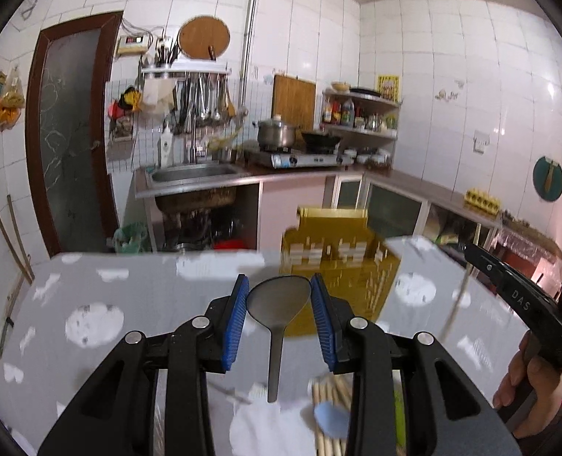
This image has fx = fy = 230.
Prompt: Which of the grey metal spoon at (278, 303) and the yellow utensil rack at (337, 256) is at the front, depth-wise?
Response: grey metal spoon

Prompt: the camera and the pot at (276, 132) more than 60 cm apart? Answer yes or no.
Response: yes

Prompt: I'd like to know the distance between the yellow utensil rack at (337, 256) and the pot at (276, 132). (Unit: centimetres)
Response: 113.4

Prompt: Given the point at (127, 177) and the point at (429, 158), return the one farther from the camera.
Response: point at (429, 158)

Prompt: Please tell me the depth of the point at (109, 191) as seen from the camera. (Unit: centimetres)
Response: 114.5

Prompt: How far into the scene is the point at (307, 408), counting from the camera? (Unit: centimetres)
Response: 19.8

